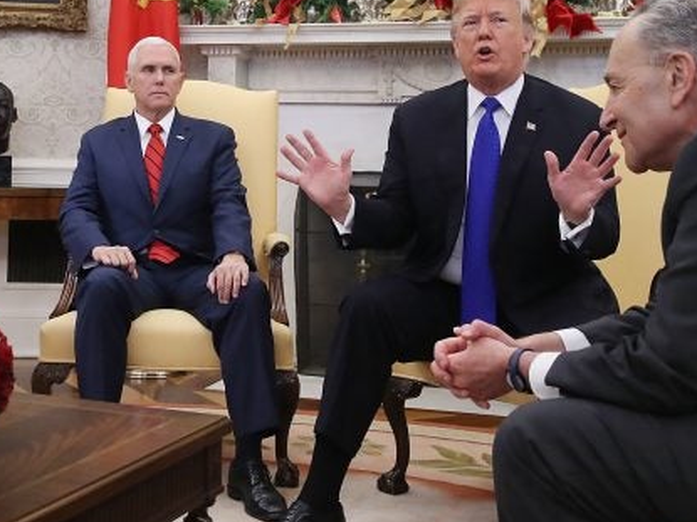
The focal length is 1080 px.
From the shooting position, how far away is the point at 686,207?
158 cm

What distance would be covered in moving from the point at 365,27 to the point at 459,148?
69.4 inches

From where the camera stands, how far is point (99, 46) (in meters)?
5.32

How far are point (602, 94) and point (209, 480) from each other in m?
1.96

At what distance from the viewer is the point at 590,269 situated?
119 inches

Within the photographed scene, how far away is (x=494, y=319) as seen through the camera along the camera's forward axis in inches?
116

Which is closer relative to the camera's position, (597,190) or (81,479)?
(81,479)

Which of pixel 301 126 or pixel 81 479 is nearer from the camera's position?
pixel 81 479

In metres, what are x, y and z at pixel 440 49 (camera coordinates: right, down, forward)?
(0.41, -0.93, 4.81)

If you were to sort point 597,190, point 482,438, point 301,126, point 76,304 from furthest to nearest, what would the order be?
point 301,126 > point 482,438 > point 76,304 > point 597,190

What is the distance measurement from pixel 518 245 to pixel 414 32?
1.95 m

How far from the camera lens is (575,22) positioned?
4.47m

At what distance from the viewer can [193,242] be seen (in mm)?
3501

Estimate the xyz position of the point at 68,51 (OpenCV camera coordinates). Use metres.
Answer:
(-1.40, -1.05, 5.30)

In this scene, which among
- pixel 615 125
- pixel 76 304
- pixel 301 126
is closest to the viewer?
pixel 615 125

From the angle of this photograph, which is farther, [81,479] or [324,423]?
[324,423]

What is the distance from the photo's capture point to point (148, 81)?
11.7 feet

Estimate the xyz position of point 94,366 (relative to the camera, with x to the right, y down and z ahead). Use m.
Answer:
(-0.72, 0.30, 3.04)

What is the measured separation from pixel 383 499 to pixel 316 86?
2.27 m

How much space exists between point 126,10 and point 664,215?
3.59 meters

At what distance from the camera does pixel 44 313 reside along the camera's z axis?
5382mm

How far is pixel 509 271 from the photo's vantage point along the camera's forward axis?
2928mm

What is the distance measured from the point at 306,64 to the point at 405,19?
54 centimetres
